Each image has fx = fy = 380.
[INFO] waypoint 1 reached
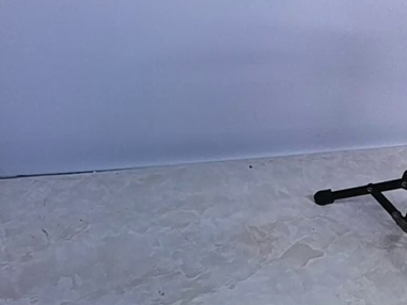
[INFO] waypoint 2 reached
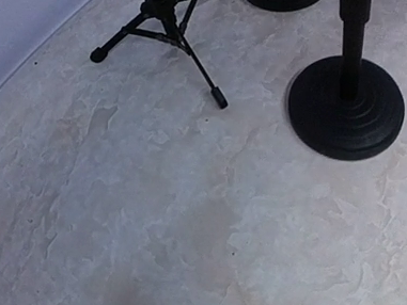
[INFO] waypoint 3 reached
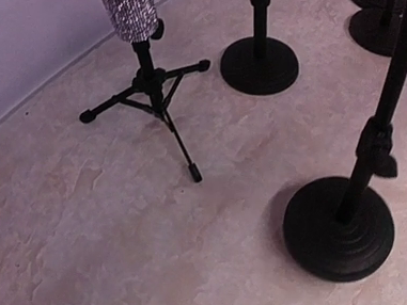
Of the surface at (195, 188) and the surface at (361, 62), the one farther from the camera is the surface at (361, 62).
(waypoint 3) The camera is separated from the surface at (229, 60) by 516 millimeters.
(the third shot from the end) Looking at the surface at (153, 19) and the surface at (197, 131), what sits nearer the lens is the surface at (153, 19).
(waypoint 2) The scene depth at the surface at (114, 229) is 338 millimeters.
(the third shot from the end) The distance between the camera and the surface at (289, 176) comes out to 464 millimeters.
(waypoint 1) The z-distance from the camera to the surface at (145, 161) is 508 millimeters.
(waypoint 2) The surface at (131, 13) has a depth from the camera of 481 millimeters.
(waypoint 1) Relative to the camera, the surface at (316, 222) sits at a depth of 379 millimeters.
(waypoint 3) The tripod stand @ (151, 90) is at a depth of 433 millimeters.
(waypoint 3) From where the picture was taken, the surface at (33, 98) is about 535 millimeters away.
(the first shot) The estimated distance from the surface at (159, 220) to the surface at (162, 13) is 240 millimeters.
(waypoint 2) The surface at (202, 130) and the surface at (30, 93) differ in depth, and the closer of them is the surface at (202, 130).
